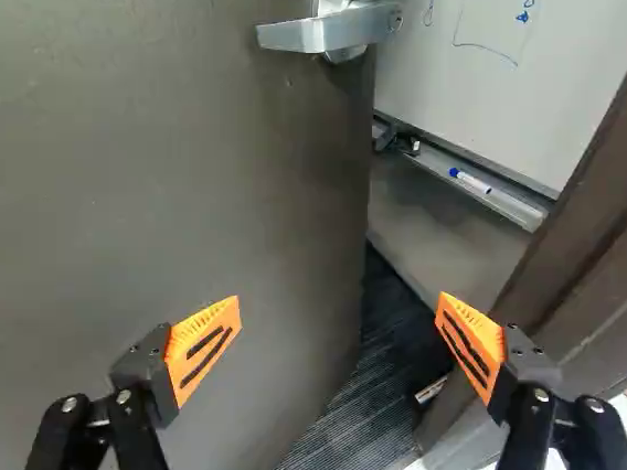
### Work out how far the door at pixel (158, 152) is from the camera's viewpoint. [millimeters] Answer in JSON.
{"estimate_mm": 214}

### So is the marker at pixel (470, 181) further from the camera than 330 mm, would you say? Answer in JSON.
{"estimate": true}

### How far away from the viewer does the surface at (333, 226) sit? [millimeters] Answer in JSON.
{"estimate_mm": 452}

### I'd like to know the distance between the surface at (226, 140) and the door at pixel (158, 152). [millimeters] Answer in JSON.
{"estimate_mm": 59}

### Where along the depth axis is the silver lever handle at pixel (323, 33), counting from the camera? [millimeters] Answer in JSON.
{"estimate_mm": 206}

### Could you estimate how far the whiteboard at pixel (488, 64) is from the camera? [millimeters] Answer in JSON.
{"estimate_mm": 536}

